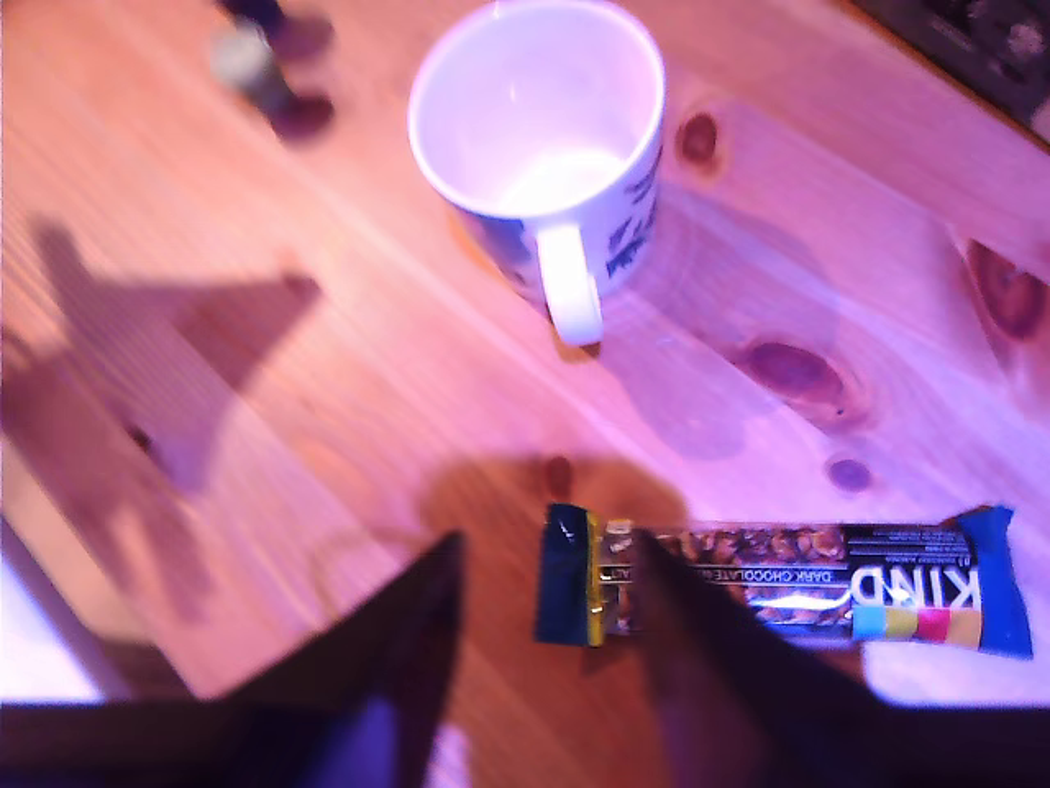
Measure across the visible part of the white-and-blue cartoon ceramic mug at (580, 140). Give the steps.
Actual size ≈ 7.8 cm
Opposite edges: (472, 230), (665, 71)
Size in the image = √((665 - 472)² + (230 - 71)²) = 250 px
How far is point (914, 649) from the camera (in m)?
0.249
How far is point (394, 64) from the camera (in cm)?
36.5
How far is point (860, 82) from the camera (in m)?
0.318
